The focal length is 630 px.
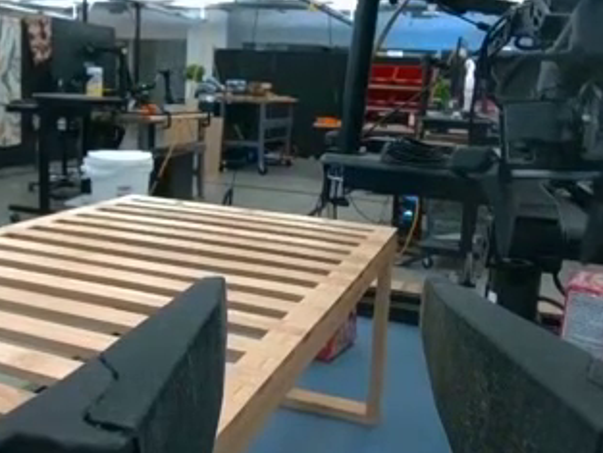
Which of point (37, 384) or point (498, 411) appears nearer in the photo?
point (498, 411)

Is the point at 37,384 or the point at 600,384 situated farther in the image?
the point at 37,384

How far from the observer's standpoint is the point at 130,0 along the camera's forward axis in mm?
4477

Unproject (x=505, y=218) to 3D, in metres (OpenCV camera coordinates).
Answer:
(0.185, -0.008, 0.579)

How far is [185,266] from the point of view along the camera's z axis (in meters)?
0.370

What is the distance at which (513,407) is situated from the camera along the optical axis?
0.076 m

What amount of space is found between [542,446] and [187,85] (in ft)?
15.813

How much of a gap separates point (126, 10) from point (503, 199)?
4.548 meters

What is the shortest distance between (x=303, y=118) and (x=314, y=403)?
14.512 feet

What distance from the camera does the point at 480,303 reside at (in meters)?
0.094

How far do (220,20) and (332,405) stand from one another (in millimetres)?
4497

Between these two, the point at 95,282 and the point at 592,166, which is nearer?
the point at 95,282

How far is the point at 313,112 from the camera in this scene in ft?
15.869

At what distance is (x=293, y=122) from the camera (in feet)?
15.974

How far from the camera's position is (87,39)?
4060 millimetres

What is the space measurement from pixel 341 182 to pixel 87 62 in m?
3.307

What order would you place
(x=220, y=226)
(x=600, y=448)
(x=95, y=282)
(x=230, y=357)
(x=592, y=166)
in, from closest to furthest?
1. (x=600, y=448)
2. (x=230, y=357)
3. (x=95, y=282)
4. (x=220, y=226)
5. (x=592, y=166)

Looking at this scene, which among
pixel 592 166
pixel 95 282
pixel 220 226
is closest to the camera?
pixel 95 282

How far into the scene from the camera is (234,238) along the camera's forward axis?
446 mm

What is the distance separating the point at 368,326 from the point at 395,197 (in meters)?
0.546

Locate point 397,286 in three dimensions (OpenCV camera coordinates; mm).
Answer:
(129, 80, 859)

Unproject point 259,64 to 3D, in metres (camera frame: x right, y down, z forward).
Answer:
(-0.331, -1.249, 4.747)

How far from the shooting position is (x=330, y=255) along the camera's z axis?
0.420 m
